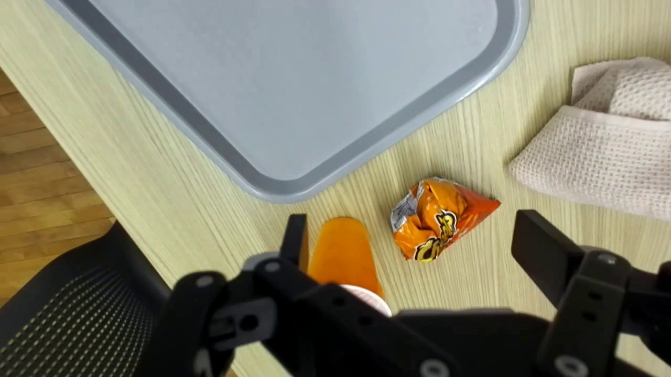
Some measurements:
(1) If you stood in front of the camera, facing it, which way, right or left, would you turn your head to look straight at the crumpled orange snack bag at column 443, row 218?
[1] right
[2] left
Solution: 2
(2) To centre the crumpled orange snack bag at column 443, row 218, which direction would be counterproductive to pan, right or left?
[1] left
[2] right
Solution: 1
